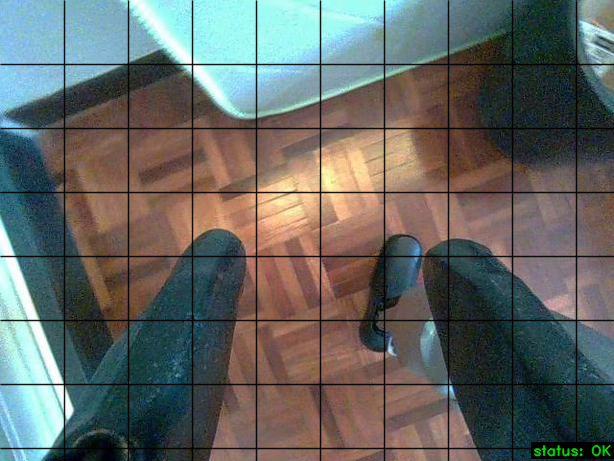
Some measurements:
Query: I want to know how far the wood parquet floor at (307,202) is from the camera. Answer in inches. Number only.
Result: 26.0
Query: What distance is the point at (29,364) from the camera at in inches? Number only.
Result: 22.7
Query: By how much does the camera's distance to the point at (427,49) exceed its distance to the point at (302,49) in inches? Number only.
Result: 5.8
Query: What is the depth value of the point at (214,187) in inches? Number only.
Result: 26.3
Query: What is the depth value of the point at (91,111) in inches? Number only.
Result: 26.4
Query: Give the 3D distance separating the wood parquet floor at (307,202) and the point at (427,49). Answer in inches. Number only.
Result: 11.7
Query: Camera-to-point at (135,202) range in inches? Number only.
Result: 26.7
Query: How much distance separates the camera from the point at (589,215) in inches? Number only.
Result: 25.0
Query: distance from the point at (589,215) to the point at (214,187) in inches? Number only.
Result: 24.8
